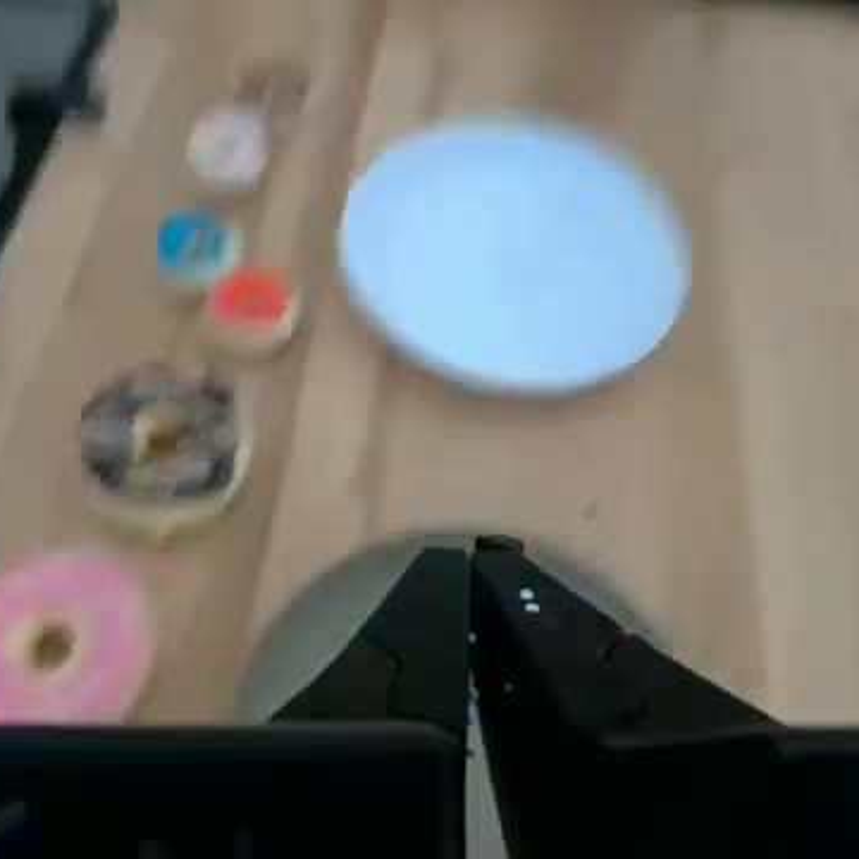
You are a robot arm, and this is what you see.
the pink donut near [48, 657] side-to-side offset (mm; count right as positive) = -151
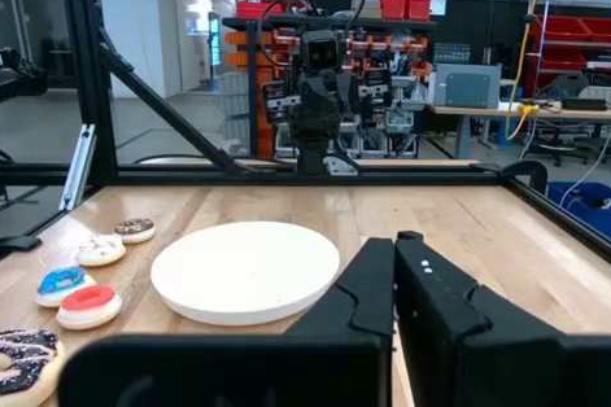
the blue donut near [65, 278] side-to-side offset (mm; positive means right) = -293
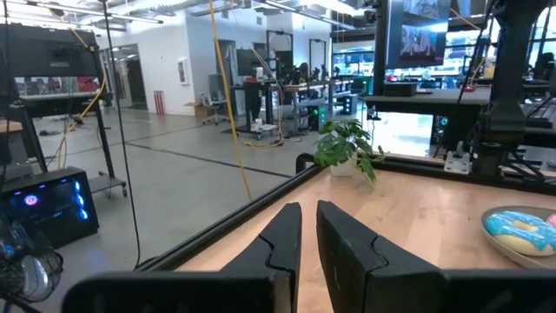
the small blue donut near [518, 229] side-to-side offset (mm; use signs: + is right) = +322
